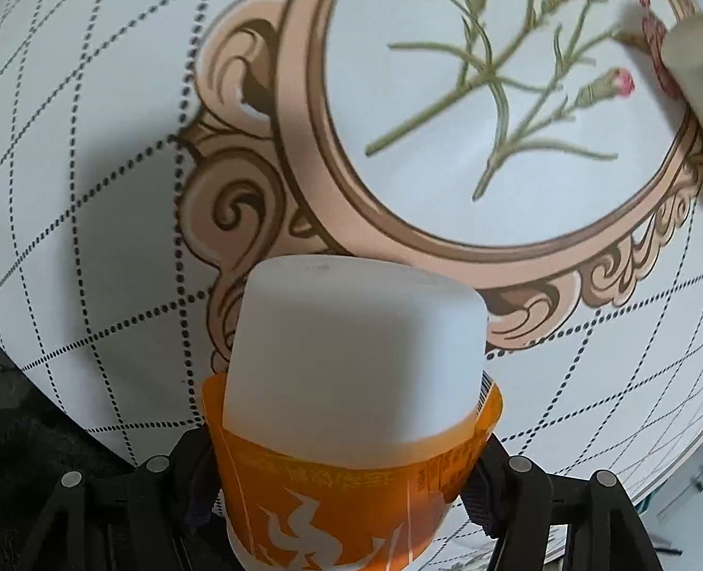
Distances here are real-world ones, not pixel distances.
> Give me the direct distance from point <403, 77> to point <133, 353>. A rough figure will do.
about 0.13 metres
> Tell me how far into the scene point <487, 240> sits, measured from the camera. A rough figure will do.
about 0.09 metres
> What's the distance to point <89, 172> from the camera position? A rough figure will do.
about 0.08 metres
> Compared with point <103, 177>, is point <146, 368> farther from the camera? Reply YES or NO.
YES
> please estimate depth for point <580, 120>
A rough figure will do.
about 0.07 metres
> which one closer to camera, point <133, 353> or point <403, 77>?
point <403, 77>
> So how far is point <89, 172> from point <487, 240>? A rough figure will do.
about 0.13 metres
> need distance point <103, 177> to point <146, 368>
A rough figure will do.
about 0.07 metres
